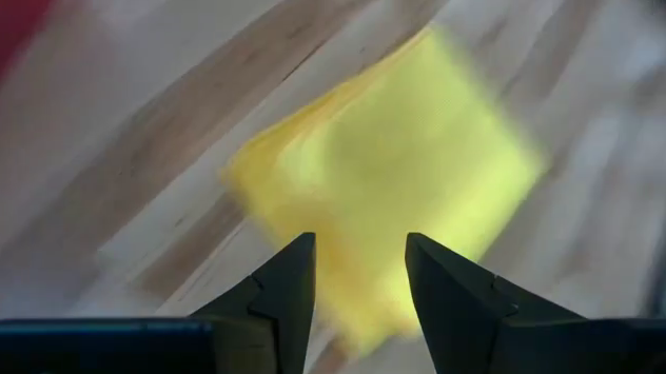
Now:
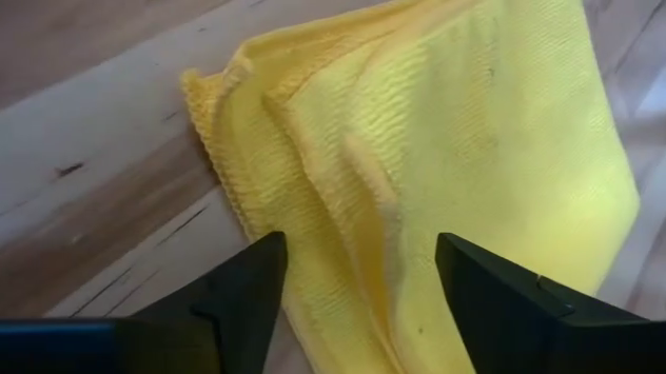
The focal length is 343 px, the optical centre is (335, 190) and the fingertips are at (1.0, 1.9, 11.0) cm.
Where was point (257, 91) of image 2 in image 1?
[257, 164]
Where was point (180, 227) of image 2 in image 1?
[231, 240]
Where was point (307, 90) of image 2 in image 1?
[280, 158]
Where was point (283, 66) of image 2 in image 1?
[268, 148]
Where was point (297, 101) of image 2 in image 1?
[276, 166]
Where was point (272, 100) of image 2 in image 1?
[264, 168]
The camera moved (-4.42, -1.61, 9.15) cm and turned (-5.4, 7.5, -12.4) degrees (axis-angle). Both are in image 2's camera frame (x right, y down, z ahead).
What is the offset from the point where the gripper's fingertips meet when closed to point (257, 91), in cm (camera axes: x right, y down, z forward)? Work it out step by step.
Match in image 1: (257, 164)
Lens distortion: small
Corrected for the turn = (257, 164) rotated by (5.4, -7.5, 12.4) degrees = (218, 108)
Shift in x = 218 − 257 = -39 px
Pixels from centre = 218 − 335 = -117 px
Depth = (focal length × move right − pixels from centre × move ahead) ÷ shift = (343 × (-4.42) − (-117) × 9.15) ÷ (-39) = (-1516.06 − (-1070.55)) ÷ (-39) = -445.51 ÷ (-39) = 11.4 cm
Right of the camera = (x − centre x) × depth ÷ focal length = (257 − 335) × 11.4 ÷ 343 = -2.6 cm
Down from the camera = (y − centre y) × depth ÷ focal length = (91 − 190) × 11.4 ÷ 343 = -3.3 cm
Offset = (right, down, depth) − fingertips = (-2.6, -3.3, 11.4) − (1.0, 1.9, 11.0) = (-3.6, -5.2, 0.4) cm
Would the fingertips close on that exact spot? no
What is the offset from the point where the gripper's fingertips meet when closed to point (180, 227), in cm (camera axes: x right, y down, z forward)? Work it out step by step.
Match in image 1: (231, 240)
Lens distortion: small
Corrected for the turn = (231, 240) rotated by (5.4, -7.5, 12.4) degrees = (175, 180)
Shift in y = 180 − 227 = -47 px
Pixels from centre = 180 − 190 = -10 px
Depth = (focal length × move down − pixels from centre × move ahead) ÷ shift = (343 × (-1.61) − (-10) × 9.15) ÷ (-47) = (-552.23 − (-91.5)) ÷ (-47) = -460.73 ÷ (-47) = 9.8 cm
Right of the camera = (x − centre x) × depth ÷ focal length = (180 − 335) × 9.8 ÷ 343 = -4.4 cm
Down from the camera = (y − centre y) × depth ÷ focal length = (227 − 190) × 9.8 ÷ 343 = 1.1 cm
Offset = (right, down, depth) − fingertips = (-4.4, 1.1, 9.8) − (1.0, 1.9, 11.0) = (-5.4, -0.8, -1.2) cm
Would the fingertips close on that exact spot? no
